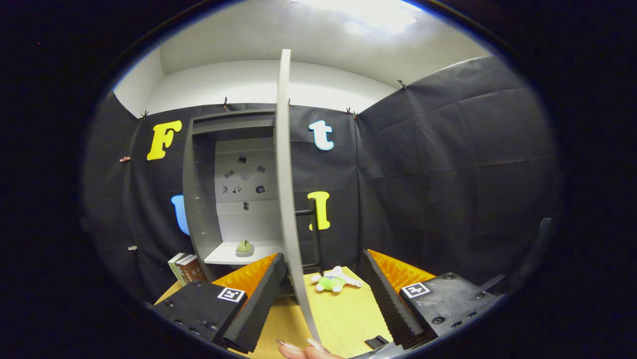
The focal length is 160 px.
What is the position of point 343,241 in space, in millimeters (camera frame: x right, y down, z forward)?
(157, 458, 1121)

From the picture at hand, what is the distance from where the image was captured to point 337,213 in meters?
1.124

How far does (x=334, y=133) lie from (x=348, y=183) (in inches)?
17.56

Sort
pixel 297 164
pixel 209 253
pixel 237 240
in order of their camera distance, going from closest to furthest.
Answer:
pixel 209 253, pixel 237 240, pixel 297 164

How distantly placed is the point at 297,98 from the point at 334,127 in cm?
40.9

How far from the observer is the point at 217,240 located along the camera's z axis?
0.629 metres

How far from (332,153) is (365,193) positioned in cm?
41.3

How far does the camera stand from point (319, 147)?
3.616 feet

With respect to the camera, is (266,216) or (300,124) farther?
(300,124)

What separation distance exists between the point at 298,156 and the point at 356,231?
2.436 ft

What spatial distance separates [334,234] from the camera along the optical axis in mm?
1100

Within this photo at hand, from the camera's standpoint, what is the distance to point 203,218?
544 mm

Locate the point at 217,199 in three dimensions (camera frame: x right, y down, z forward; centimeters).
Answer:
(-53.2, 7.6, 70.6)

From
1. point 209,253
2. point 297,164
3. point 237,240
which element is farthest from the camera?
point 297,164

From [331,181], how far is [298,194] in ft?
0.844

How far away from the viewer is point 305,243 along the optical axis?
1011 millimetres

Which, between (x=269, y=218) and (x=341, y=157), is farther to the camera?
(x=341, y=157)

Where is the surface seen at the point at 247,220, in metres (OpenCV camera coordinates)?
(-0.380, 0.201, 0.751)

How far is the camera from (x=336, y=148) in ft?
3.820

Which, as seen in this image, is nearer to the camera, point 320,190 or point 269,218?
point 269,218

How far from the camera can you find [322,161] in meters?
1.115

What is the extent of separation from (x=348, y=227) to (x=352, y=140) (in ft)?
2.501

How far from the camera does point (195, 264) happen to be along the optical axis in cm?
46.7
